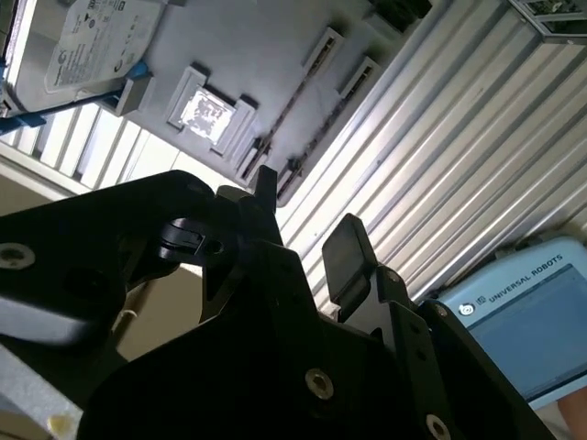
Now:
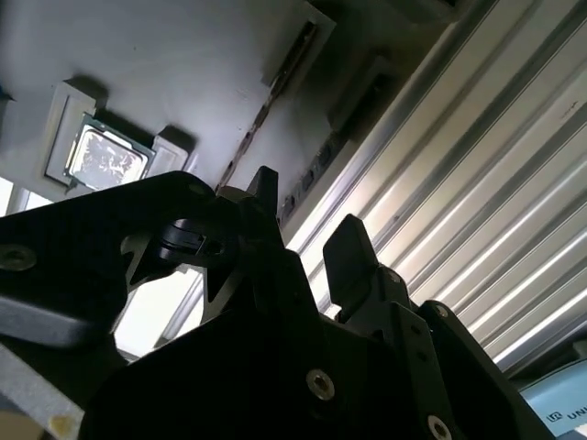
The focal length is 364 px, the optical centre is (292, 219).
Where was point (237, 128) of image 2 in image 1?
[284, 96]
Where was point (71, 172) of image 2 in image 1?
[184, 121]
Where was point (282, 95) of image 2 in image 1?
[314, 76]
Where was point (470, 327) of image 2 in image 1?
[428, 240]
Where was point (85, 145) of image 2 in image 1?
[197, 103]
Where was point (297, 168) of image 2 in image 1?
[318, 122]
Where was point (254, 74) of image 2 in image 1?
[297, 65]
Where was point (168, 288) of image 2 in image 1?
hidden
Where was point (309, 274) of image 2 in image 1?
[322, 196]
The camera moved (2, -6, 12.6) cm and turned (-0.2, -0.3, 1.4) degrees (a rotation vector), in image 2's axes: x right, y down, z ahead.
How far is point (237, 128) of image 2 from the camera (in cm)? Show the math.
In image 1: (284, 96)
Lens distortion: small
Corrected for the turn = (284, 96) rotated by (0.2, 0.3, -1.4) degrees = (283, 95)
Disparity in x = 283 - 237 = 46 px
Pixels from centre = 283 - 292 = -9 px
Depth = (focal length * move right - pixels from centre * move ahead) / disparity = (364 * 2 - (-9) * 12.6) / 46 = (728 - (-113.4)) / 46 = 841.4 / 46 = 18.3 cm
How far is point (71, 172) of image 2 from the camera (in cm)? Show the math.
In image 1: (184, 121)
Lens distortion: small
Corrected for the turn = (184, 121) rotated by (0.2, 0.3, -1.4) degrees = (184, 122)
Disparity in x = 184 - 71 = 113 px
Pixels from centre = 184 - 292 = -108 px
Depth = (focal length * move right - pixels from centre * move ahead) / disparity = (364 * 2 - (-108) * 12.6) / 113 = (728 - (-1360.8)) / 113 = 2088.8 / 113 = 18.5 cm
